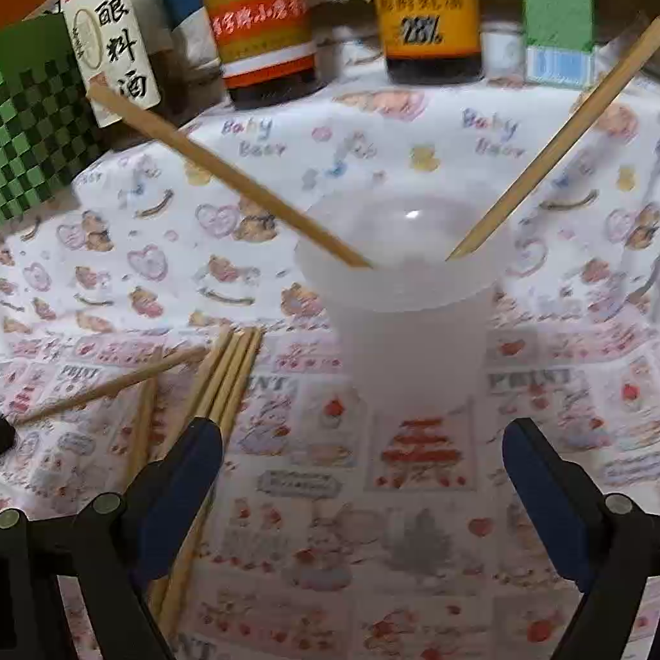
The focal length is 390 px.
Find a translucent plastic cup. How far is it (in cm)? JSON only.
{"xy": [411, 319], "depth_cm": 14.6}
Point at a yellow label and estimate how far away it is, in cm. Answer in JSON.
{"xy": [439, 27], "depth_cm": 16.4}
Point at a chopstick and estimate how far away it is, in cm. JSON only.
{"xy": [557, 143], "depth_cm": 12.6}
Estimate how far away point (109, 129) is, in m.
0.216
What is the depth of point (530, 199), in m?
0.214
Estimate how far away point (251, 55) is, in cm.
18.6
